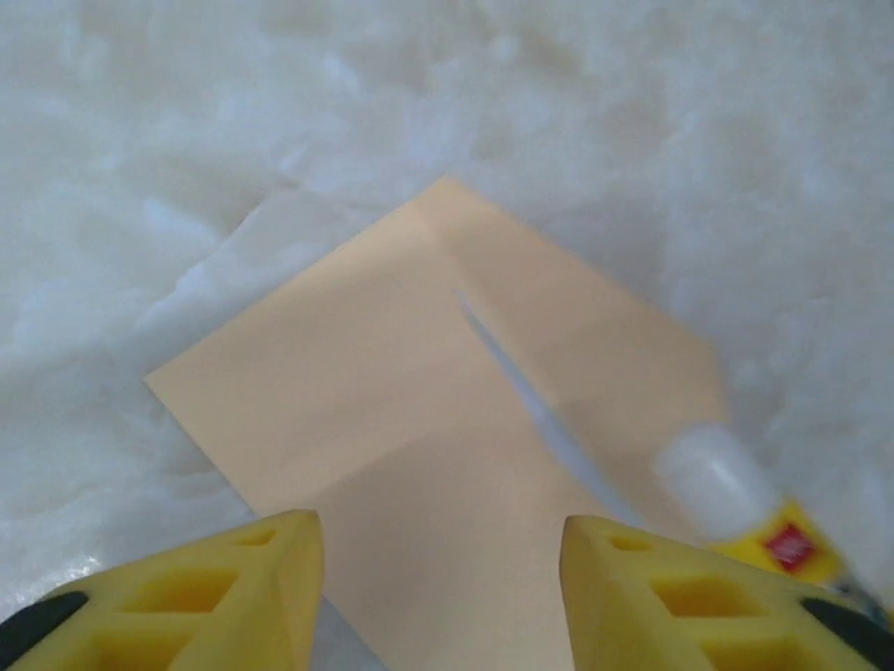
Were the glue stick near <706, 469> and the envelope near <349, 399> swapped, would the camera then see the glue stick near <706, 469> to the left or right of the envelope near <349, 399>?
Left.
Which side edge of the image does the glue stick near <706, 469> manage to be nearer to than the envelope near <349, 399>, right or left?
Right.
